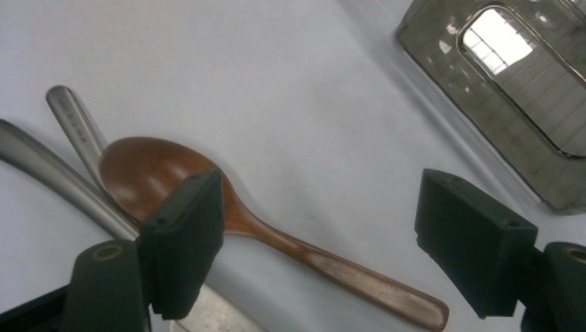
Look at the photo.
Checking the surface at 147,191 against the surface at 243,31, the farther from the camera turns out to be the surface at 243,31.
The surface at 82,79 and the surface at 348,213 sit about 16.6 centimetres from each other.
The surface at 82,79 sits 16.7 centimetres from the camera.
Measured point to point, the surface at 126,33 and the surface at 243,31 are 6.9 centimetres apart.
Measured in 3D, the distance from the surface at 147,191 to the surface at 272,169 is 6.4 centimetres.
The z-distance from the camera to the surface at 326,132 is 17.4 centimetres.
Along the camera's viewing axis, the surface at 348,213 is 16.5 centimetres out.
